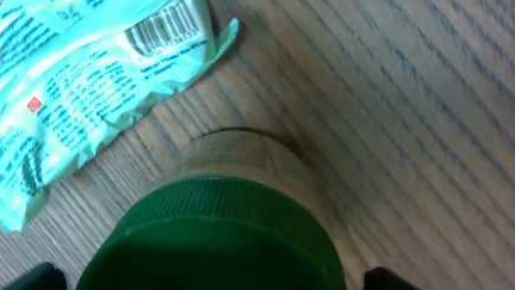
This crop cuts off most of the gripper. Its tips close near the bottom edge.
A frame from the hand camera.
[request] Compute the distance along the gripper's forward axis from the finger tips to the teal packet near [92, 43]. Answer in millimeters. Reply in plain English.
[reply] The approach depth from the fingertips to the teal packet near [92, 43] is about 63 millimeters.
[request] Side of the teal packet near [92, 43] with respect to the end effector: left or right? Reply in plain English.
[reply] Horizontally, the teal packet near [92, 43] is offset from the gripper to the left.
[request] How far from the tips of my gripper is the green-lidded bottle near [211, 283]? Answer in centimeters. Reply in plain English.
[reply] From the fingertips, the distance to the green-lidded bottle near [211, 283] comes to 1.7 centimeters.
